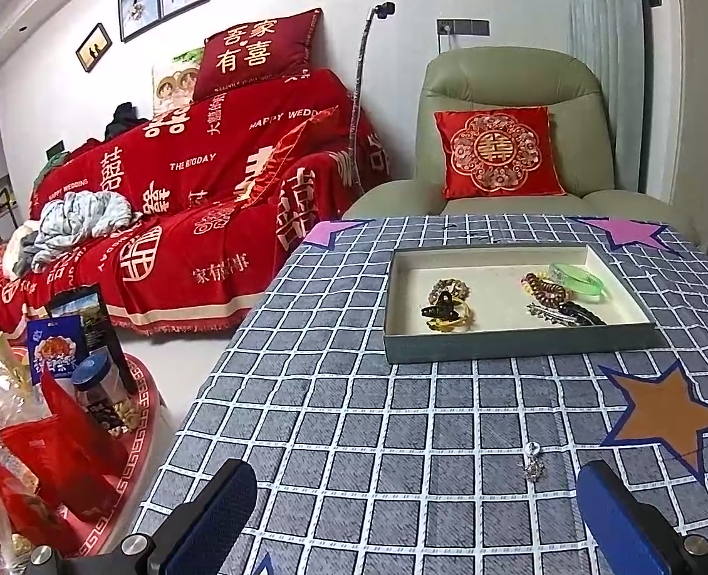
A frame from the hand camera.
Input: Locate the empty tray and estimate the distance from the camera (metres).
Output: I'd need a view that shows the empty tray, and this one doesn't.
Input: the depth at pixel column 556, row 98?
Output: The camera is 1.246 metres from pixel column 556, row 98.
Input: Tell me the distance from the camera to the small silver pendant.
Output: Its depth is about 0.245 metres.
Input: depth from camera for the green armchair at column 514, row 82
Output: The green armchair at column 514, row 82 sits about 1.278 metres away.
Input: Distance of pixel column 137, row 520 from the lens?
Output: Somewhere near 0.251 metres.
Input: Depth estimate for the grey-green tray at column 511, row 344, please.
Output: The camera is 0.348 metres from the grey-green tray at column 511, row 344.
Input: How far from the camera would you say the orange star is?
Output: About 0.247 metres.
